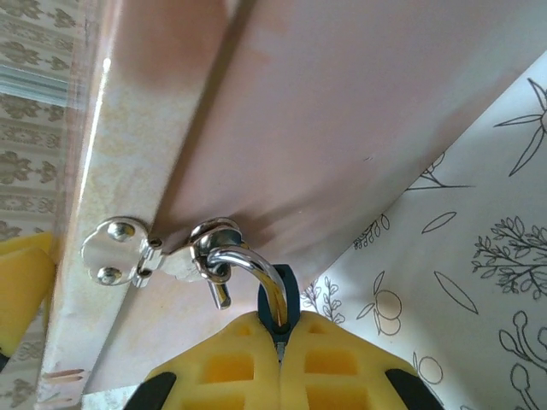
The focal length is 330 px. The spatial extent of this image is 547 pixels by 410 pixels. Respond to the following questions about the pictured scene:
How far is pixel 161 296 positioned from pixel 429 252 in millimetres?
81

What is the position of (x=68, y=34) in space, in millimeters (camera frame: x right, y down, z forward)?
(-366, -301, 582)

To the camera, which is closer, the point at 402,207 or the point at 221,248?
the point at 221,248

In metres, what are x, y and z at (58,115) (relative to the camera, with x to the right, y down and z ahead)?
(-0.479, -0.196, 0.727)

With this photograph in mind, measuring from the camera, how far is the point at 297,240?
103 mm

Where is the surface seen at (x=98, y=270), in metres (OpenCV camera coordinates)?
(-0.040, 0.015, 0.074)

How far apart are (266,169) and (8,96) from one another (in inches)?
33.30

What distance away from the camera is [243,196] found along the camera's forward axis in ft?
0.259

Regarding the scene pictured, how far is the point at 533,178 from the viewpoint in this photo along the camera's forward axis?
0.075 metres

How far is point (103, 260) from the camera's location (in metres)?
0.073

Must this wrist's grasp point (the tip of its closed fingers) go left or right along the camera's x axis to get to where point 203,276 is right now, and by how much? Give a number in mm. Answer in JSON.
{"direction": "left", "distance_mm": 19}

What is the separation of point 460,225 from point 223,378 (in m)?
0.070

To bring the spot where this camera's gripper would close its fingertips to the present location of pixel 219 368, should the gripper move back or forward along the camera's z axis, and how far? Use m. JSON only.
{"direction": "back", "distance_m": 0.022}

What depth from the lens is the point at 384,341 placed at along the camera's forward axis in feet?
0.337

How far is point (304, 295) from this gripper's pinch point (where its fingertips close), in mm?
44

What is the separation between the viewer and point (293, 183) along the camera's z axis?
0.082 m

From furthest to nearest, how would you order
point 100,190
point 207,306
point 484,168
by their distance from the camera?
point 207,306, point 484,168, point 100,190

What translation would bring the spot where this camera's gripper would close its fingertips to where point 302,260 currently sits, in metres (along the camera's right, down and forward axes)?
(0.008, -0.016, 0.022)

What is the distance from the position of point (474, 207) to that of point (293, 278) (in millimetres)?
50

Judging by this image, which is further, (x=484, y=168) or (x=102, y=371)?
(x=102, y=371)

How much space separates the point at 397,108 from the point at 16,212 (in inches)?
31.33

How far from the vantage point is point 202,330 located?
138 millimetres

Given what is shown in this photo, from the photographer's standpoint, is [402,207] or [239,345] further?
[402,207]

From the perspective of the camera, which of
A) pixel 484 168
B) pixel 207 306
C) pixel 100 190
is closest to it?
pixel 100 190

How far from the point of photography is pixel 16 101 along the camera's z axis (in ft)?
2.254

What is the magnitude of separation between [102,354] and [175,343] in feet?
0.093

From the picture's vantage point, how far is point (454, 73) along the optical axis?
72mm
